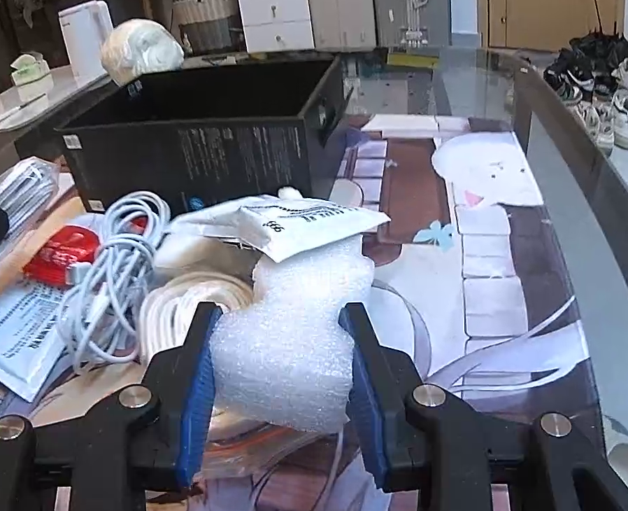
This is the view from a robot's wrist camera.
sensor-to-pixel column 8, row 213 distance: 18 centimetres
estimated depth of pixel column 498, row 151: 32 centimetres
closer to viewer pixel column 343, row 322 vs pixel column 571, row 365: pixel column 343, row 322
